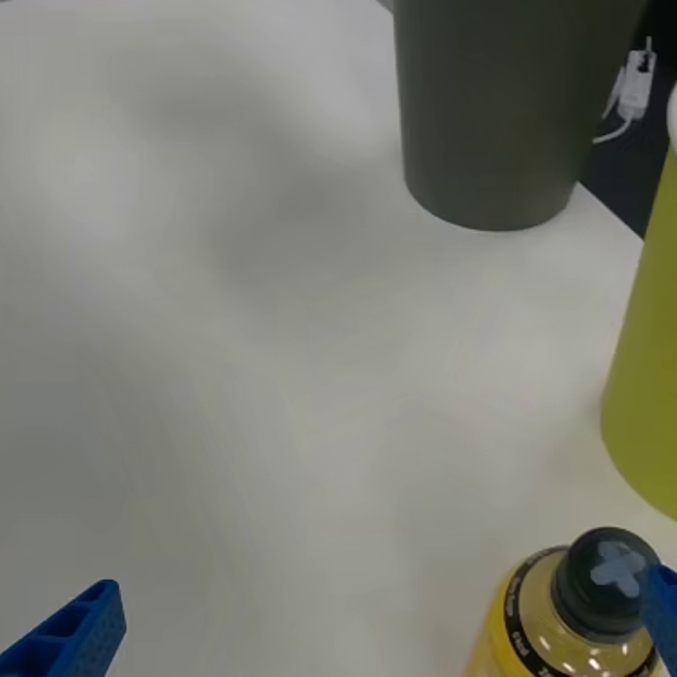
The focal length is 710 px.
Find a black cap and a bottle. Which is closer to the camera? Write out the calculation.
Black cap: at (602, 582), depth ≈ 20.8 cm
Bottle: at (556, 654), depth ≈ 23.0 cm
Comparison: 20.8 < 23.0
Closer to the camera: black cap
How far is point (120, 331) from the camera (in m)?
0.539
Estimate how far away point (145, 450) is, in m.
0.475
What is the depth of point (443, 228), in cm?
61.6
